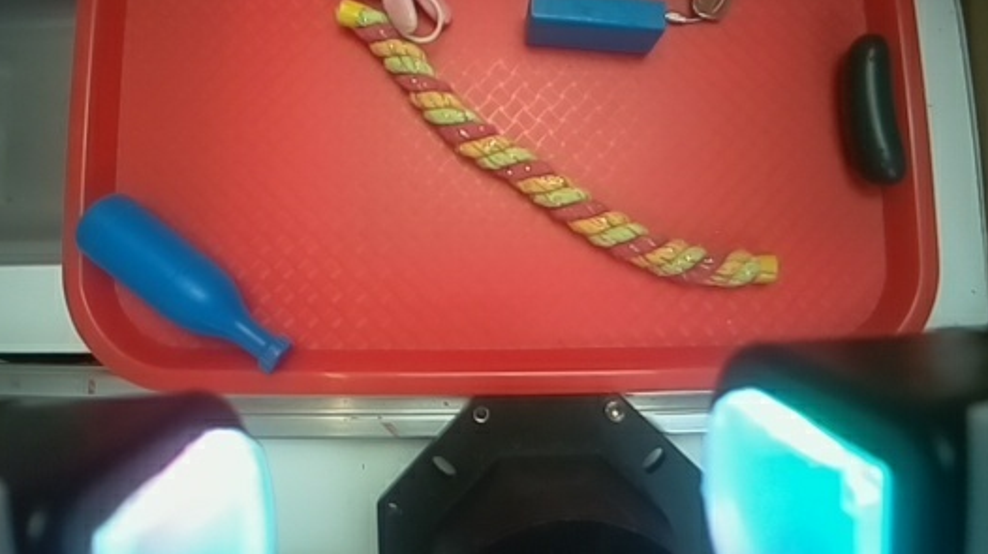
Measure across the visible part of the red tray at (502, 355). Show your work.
Actual span ≈ 41.6 cm
Opposite edges: (74, 88), (921, 88)
Span in the image = 921 - 74 = 847 px
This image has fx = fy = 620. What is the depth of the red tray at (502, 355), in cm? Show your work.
Depth = focal length × actual span / span in the image = 620 × 41.6 / 847 = 30.5 cm
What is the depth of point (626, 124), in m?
0.306
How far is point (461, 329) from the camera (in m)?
0.295
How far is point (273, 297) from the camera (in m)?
0.295
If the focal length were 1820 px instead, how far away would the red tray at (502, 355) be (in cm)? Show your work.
Depth = focal length × actual span / span in the image = 1820 × 41.6 / 847 = 89.4 cm
